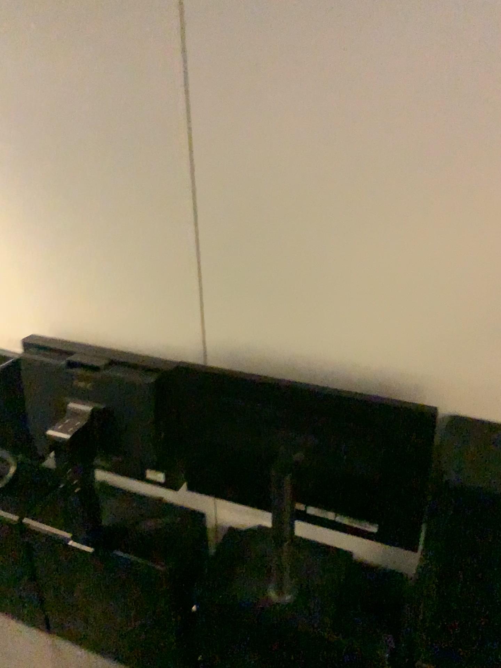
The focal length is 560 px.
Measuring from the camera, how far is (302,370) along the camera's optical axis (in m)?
1.21

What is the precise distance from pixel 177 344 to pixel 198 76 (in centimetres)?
59

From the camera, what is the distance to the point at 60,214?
132 cm

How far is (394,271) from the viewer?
3.41ft

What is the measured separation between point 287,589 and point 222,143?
974 mm

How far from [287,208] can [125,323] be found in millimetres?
532

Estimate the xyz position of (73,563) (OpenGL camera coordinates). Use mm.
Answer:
(-507, -682, -1598)

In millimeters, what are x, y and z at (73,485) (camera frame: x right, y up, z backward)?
(-509, -458, -1602)

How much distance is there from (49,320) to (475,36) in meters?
1.17

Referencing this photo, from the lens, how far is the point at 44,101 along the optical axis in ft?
3.98

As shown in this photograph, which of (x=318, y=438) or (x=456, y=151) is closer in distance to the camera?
(x=456, y=151)

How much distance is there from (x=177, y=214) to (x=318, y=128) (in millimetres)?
352

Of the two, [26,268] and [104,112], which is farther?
[26,268]

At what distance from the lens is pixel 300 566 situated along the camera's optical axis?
1269mm

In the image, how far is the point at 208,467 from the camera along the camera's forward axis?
132 centimetres

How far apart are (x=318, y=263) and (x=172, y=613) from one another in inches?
39.5

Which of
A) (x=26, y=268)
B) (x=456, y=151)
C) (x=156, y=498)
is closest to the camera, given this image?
(x=456, y=151)

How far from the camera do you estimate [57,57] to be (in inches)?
45.5

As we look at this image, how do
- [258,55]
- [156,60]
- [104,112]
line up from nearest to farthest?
[258,55] → [156,60] → [104,112]

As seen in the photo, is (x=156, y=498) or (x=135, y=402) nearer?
(x=135, y=402)

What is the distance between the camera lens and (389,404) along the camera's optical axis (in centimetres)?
112

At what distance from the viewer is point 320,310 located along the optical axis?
1.13m

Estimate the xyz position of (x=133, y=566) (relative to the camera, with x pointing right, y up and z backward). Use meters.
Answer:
(-0.30, -0.62, -1.44)
